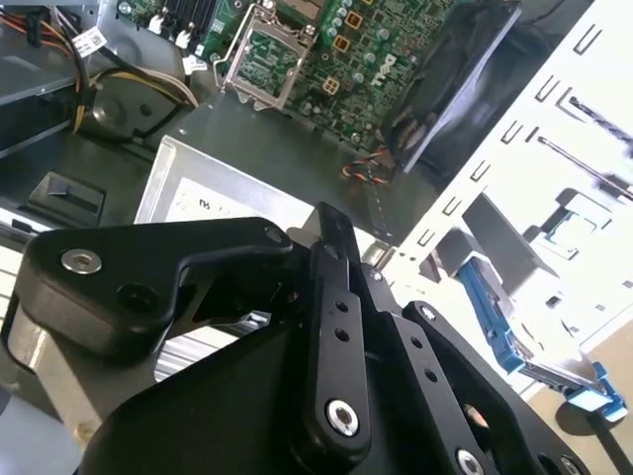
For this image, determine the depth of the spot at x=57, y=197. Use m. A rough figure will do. ~0.22 m
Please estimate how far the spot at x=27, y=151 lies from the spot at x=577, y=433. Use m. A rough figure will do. ~2.50 m
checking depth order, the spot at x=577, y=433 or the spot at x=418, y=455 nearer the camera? the spot at x=418, y=455
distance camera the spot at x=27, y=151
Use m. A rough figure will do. ~0.27 m
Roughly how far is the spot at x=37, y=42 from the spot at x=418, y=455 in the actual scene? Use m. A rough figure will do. ~0.36 m
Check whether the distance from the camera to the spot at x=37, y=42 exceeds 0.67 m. no
